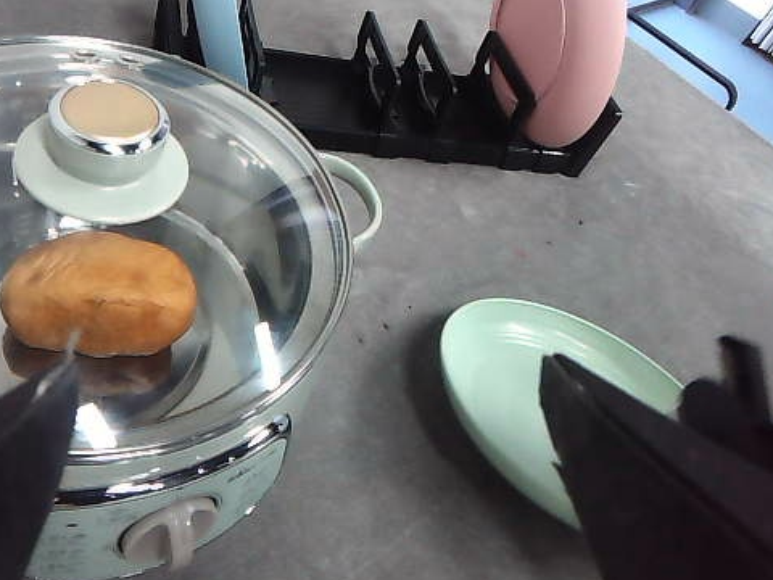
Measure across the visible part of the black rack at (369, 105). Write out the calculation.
Actual size ≈ 10.8 cm
Edge pixels: (415, 157), (434, 39)
Size in the image = √((434 − 415)² + (157 − 39)²) = 120 px
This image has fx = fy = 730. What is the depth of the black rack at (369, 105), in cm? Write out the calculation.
Distance from the camera = focal length × actual size ÷ size in the image = 730 × 10.8 ÷ 120 = 65.7 cm
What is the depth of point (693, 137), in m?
0.834
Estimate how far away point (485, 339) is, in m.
0.519
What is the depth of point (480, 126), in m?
0.702
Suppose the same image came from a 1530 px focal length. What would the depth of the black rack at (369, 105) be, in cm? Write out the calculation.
Distance from the camera = focal length × actual size ÷ size in the image = 1530 × 10.8 ÷ 120 = 137.7 cm
